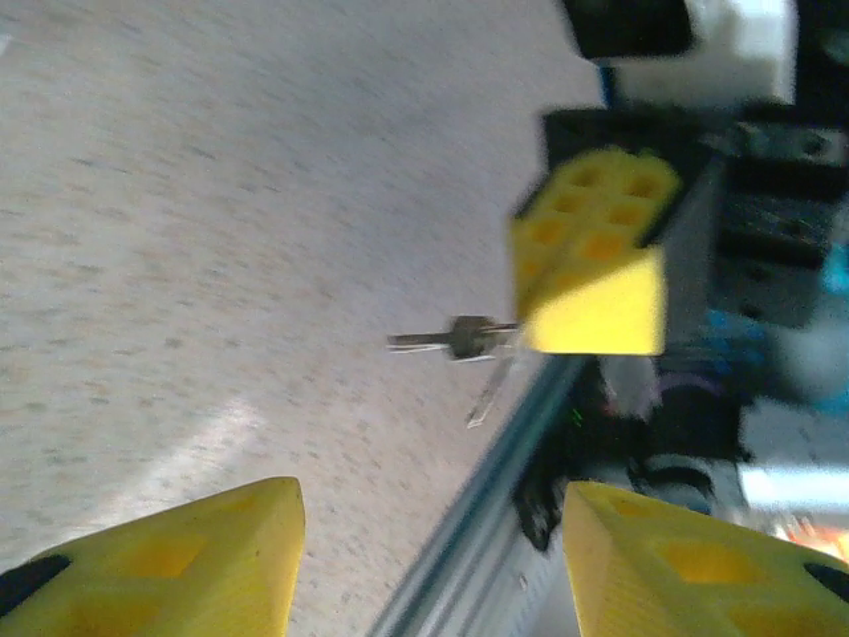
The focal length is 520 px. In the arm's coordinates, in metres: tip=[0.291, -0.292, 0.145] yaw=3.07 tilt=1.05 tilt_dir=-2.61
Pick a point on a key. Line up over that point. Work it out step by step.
Key: pixel (472, 337)
Where the gripper would land: (109, 429)
Gap right in the image ≈ 0.056 m
Gap up in the image ≈ 0.030 m
Image right, in the arm's axes = (cos(yaw), sin(yaw)) = (cos(3.07), sin(3.07)) = (-0.997, 0.072)
Image up, in the arm's axes = (-sin(yaw), cos(yaw)) = (-0.072, -0.997)
Move = gap right × image right + gap up × image up = 0.056 × (-0.997, 0.072) + 0.030 × (-0.072, -0.997) = (-0.058, -0.026) m
New position = tip + move = (0.291, -0.292) + (-0.058, -0.026) = (0.233, -0.318) m
Distance to move = √((-0.058)² + (-0.026)²) = 0.064 m
Lined up already (within 0.02 m)? 0.064 ≥ 0.02, so no
